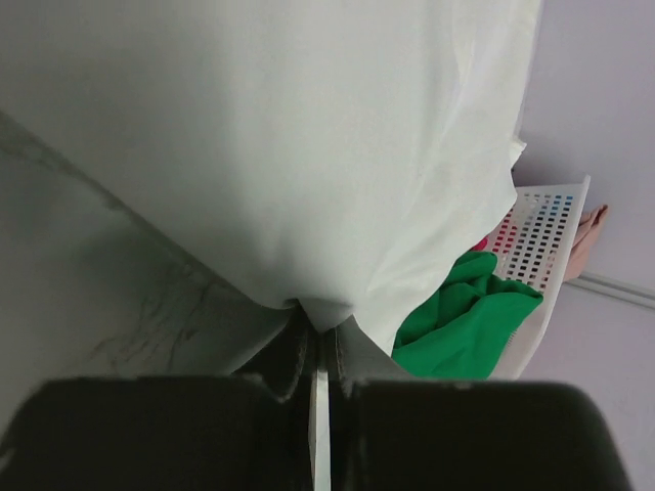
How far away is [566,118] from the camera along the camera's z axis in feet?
1.799

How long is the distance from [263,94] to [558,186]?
22.86 inches

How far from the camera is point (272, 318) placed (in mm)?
114

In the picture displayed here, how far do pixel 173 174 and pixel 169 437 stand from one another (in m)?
0.074

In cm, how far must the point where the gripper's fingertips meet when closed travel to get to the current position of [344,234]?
3.0

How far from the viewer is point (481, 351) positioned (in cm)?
36.1

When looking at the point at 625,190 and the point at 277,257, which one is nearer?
the point at 277,257

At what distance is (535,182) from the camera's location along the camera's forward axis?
66.6cm

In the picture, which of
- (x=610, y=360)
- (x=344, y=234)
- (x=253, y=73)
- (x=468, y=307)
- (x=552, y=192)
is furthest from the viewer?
(x=610, y=360)

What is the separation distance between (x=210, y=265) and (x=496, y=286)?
303mm

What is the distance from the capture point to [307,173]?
0.402 ft

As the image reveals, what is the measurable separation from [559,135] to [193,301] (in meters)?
0.626

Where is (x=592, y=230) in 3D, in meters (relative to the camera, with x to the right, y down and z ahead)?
(0.380, -0.023, 0.566)

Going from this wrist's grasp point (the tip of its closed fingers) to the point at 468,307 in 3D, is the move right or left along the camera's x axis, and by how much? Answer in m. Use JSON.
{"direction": "right", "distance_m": 0.111}

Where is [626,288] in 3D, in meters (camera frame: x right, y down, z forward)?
(0.577, 0.082, 0.758)

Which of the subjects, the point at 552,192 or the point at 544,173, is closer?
the point at 552,192

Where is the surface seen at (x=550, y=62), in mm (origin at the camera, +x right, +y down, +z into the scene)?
(283, -231, 499)

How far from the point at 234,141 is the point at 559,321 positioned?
2.793ft

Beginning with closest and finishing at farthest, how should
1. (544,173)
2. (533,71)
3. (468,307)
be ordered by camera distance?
1. (468,307)
2. (533,71)
3. (544,173)

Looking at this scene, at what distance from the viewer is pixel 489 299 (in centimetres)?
31.2

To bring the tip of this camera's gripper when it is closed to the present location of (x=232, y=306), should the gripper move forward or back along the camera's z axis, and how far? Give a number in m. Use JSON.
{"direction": "back", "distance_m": 0.036}

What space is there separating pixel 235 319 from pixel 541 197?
568mm

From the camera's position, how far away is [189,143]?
0.093 m

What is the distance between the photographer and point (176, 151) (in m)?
0.092

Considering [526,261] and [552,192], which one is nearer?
[526,261]

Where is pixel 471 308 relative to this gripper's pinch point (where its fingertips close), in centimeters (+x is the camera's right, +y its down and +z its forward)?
(11.2, 2.6, 15.2)

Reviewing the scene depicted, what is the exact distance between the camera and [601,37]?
450 mm
